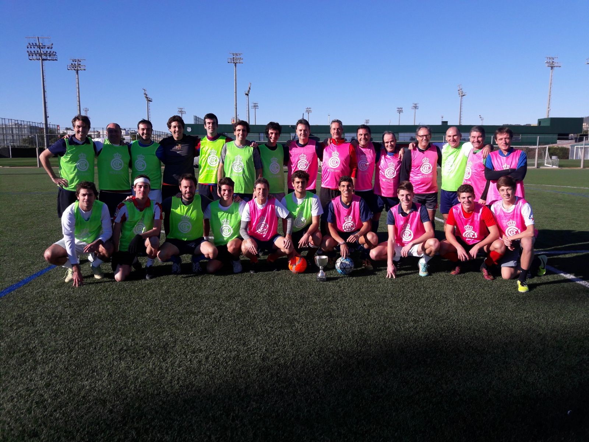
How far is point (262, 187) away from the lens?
15.6 ft

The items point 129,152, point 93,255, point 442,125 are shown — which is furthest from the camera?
point 442,125

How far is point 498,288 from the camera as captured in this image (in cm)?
418

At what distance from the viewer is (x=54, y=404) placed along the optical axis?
2.30m

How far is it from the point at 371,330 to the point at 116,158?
12.8 feet

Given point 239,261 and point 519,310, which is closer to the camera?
point 519,310

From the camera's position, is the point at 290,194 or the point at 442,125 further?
the point at 442,125

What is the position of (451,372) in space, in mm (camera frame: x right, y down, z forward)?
(989, 954, 2609)

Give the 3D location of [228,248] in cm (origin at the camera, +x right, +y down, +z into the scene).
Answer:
(-76, 31, 475)

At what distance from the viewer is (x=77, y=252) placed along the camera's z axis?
4.48 m

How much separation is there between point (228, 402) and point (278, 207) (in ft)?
9.29

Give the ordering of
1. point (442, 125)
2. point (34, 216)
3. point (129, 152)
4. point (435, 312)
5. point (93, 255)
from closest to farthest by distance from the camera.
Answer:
point (435, 312), point (93, 255), point (129, 152), point (34, 216), point (442, 125)

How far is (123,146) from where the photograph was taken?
5.37m

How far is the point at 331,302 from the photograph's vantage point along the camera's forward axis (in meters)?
3.81

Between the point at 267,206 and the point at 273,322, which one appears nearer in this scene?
the point at 273,322

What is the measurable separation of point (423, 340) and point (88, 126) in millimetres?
4501

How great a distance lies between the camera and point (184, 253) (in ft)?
16.5

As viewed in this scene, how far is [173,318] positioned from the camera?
343cm

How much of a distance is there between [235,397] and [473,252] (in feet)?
10.5

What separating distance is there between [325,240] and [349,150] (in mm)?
1313

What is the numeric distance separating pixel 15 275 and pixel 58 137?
121ft

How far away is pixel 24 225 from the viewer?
7.41 metres

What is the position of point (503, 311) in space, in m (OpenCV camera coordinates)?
(1.80, 0.78, 3.58)
